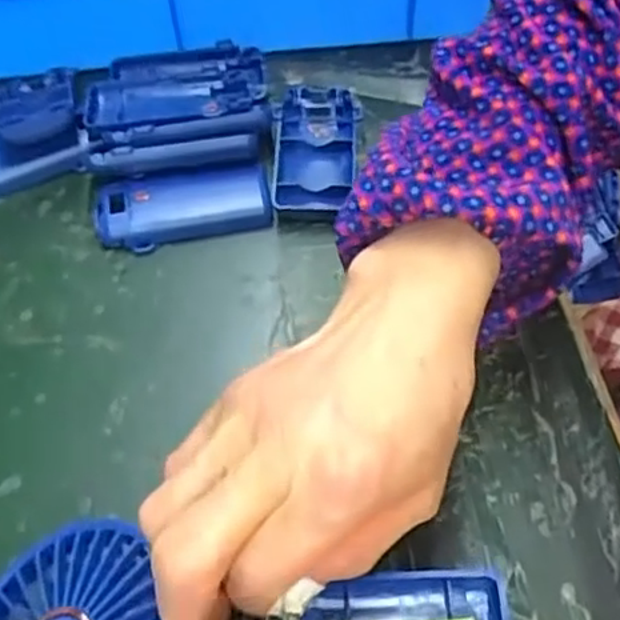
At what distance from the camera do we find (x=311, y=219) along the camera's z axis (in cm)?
42.5

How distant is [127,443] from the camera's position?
366 mm

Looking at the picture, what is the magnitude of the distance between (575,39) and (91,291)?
0.261 meters

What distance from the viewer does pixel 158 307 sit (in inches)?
15.94

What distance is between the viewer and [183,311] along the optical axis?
0.404 meters

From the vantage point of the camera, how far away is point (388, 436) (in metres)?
0.235

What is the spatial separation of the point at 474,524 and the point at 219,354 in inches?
5.64

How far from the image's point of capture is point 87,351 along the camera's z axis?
391 millimetres

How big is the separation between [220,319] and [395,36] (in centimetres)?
24.2

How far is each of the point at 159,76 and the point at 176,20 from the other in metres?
0.036

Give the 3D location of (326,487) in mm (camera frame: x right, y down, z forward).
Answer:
(5, 49, 226)

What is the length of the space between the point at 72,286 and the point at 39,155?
0.088 meters

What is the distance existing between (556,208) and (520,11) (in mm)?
94

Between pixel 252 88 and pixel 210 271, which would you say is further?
pixel 252 88

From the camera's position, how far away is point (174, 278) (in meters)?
0.413

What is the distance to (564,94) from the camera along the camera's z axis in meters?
0.287

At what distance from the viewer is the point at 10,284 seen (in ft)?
1.365

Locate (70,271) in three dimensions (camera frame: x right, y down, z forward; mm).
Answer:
(-125, -21, 417)

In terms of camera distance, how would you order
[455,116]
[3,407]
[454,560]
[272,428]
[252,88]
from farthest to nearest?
[252,88], [3,407], [454,560], [455,116], [272,428]

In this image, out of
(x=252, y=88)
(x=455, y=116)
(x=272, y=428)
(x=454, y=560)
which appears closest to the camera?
(x=272, y=428)

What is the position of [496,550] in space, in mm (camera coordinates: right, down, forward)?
(77, 98, 333)

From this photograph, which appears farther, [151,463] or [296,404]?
[151,463]

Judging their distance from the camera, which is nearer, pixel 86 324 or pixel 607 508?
pixel 607 508
